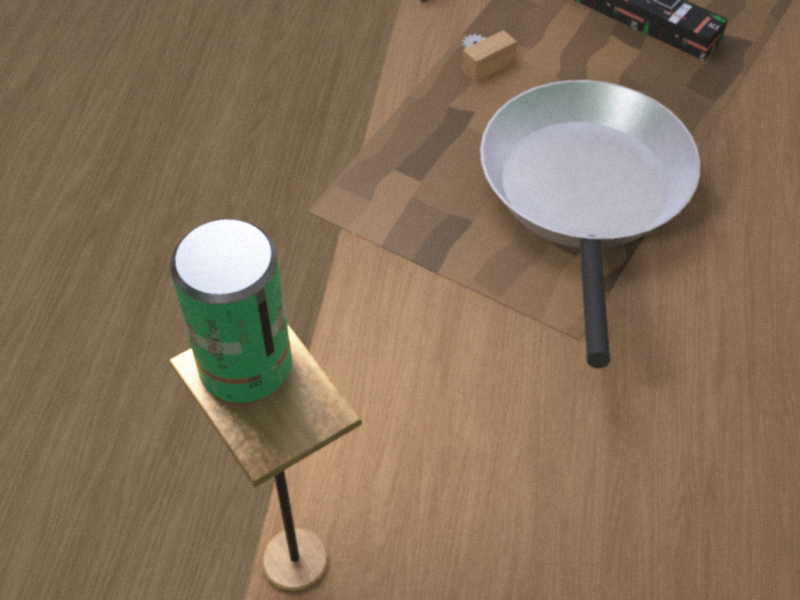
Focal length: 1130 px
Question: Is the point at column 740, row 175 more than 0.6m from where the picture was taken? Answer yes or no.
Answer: Yes.

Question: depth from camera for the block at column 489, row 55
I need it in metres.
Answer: 1.36m.

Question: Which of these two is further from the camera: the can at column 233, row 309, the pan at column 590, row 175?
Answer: The pan.

